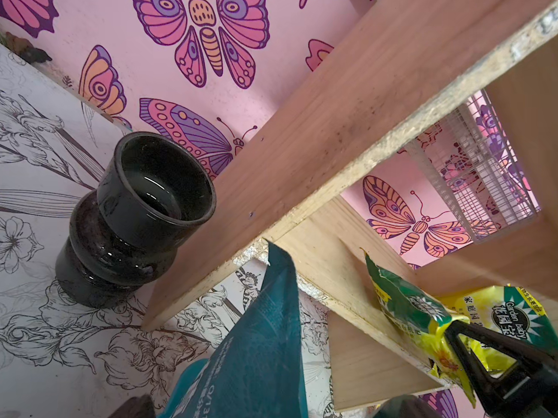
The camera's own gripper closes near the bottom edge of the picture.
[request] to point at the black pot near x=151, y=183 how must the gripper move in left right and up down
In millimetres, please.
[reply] Left: 126 mm and up: 14 mm
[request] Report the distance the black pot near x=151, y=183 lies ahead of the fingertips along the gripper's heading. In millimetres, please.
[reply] 225 mm
